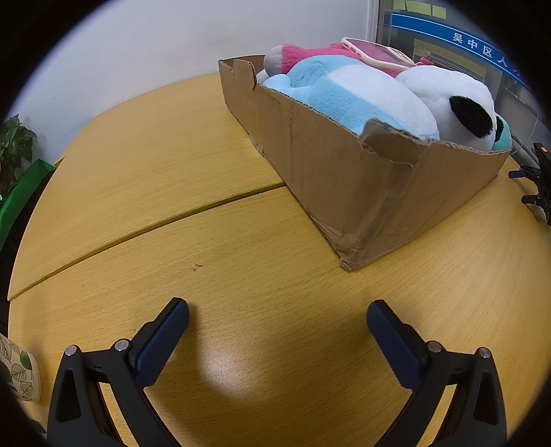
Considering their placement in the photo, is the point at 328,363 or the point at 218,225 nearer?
the point at 328,363

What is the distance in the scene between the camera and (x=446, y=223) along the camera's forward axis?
0.162 meters

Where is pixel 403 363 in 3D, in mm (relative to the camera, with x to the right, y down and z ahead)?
(51, 51, 64)

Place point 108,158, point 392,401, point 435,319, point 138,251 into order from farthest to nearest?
point 108,158
point 138,251
point 435,319
point 392,401

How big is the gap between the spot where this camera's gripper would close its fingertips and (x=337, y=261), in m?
0.045

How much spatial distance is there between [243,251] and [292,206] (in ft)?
0.176

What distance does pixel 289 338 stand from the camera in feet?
0.359

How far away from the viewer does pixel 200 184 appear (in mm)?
184

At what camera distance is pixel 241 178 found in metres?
0.186

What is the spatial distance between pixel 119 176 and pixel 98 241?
0.106 meters

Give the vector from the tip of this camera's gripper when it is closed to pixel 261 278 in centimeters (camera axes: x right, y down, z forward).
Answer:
(-1.0, -0.9, 0.1)

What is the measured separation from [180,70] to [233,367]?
3.097 ft

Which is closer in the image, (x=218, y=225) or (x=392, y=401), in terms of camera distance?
(x=392, y=401)

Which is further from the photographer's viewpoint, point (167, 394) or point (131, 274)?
point (131, 274)

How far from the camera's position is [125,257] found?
0.449 ft

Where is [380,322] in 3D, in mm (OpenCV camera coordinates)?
(51, 43, 92)

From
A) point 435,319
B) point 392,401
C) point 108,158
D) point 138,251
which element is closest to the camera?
point 392,401

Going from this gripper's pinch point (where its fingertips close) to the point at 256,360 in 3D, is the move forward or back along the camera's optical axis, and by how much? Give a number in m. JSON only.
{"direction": "back", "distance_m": 0.029}

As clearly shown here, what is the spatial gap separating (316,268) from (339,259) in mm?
17

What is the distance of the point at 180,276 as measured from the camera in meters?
0.130

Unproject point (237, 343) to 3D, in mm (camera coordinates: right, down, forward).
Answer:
(-23, 59, 107)

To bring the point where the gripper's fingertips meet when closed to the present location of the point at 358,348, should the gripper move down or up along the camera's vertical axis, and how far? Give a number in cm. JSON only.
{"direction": "down", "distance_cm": 3.0}

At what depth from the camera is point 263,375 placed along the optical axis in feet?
0.316

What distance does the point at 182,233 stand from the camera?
0.150 m

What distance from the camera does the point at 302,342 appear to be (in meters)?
0.108

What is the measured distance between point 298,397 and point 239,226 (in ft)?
0.393

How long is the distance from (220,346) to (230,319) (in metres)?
0.017
